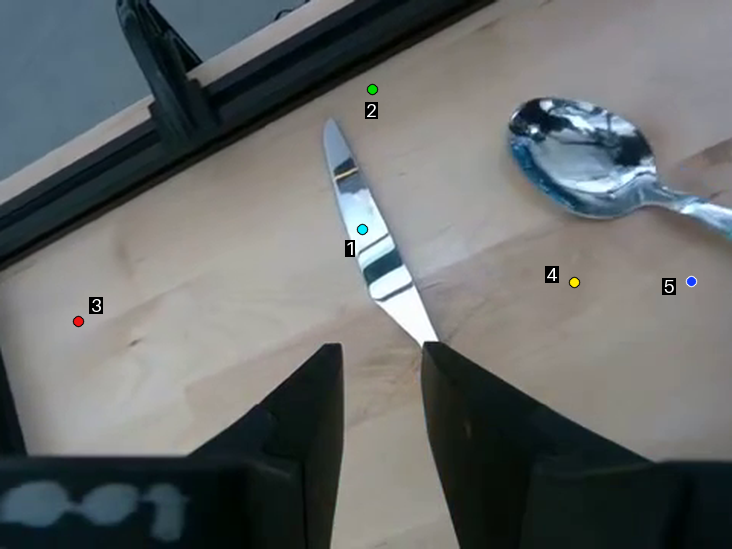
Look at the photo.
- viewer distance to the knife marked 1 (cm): 21.0
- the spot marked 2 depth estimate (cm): 21.9
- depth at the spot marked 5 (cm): 18.5
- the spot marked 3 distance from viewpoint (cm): 23.4
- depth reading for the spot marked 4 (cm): 19.3
